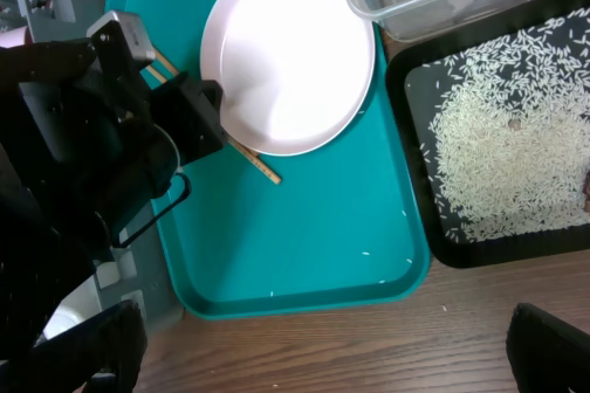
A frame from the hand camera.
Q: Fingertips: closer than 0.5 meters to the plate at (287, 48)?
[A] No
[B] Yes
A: B
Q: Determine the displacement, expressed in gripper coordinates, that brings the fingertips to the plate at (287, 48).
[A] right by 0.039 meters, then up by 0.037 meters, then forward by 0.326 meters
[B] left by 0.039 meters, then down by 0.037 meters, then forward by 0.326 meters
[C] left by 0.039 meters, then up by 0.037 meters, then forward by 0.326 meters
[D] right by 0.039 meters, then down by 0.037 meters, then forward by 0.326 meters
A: C
